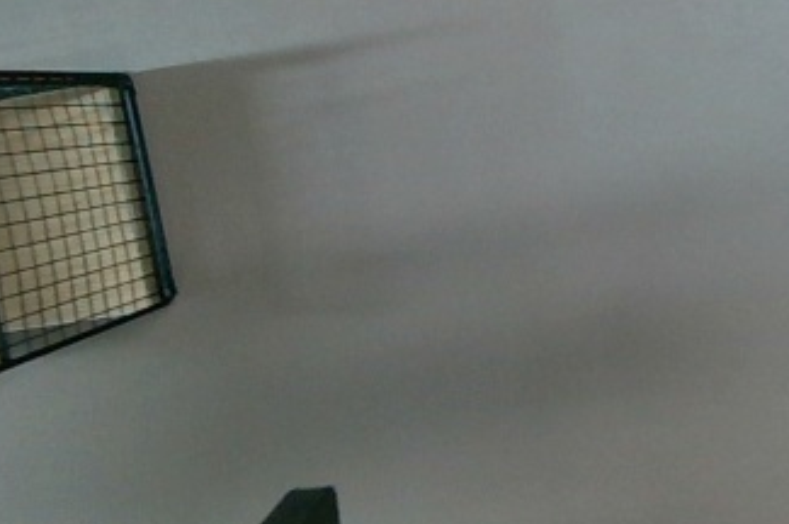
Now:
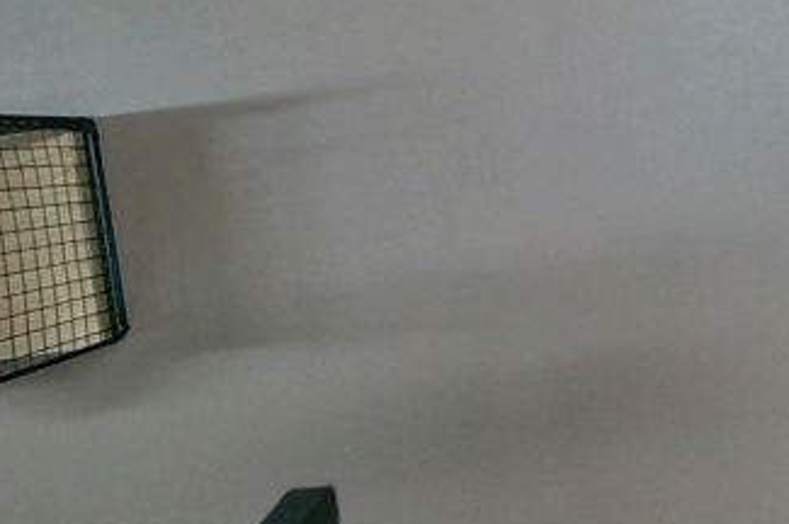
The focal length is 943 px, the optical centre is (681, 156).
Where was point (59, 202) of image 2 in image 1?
[98, 162]
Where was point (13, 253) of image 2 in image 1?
[53, 217]
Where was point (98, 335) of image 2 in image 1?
[145, 300]
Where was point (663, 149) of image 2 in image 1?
[733, 92]
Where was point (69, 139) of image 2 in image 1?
[105, 96]
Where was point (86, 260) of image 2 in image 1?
[128, 223]
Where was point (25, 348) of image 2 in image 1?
[72, 315]
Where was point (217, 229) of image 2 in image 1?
[263, 187]
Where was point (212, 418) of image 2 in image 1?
[266, 383]
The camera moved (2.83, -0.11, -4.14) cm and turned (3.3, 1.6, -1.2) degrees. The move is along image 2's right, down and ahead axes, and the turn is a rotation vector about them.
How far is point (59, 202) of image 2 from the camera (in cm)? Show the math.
Match in image 1: (98, 162)
Lens distortion: small
Corrected for the turn = (98, 162) rotated by (-3.3, -1.6, 1.2) degrees = (59, 204)
Shift in y = 204 - 202 = 2 px, too small to triangulate
Estimated depth ≈ 62.2 cm
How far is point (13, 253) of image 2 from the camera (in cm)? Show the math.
Match in image 1: (53, 217)
Lens distortion: too large to triangulate
Estimated depth ≈ 58.1 cm
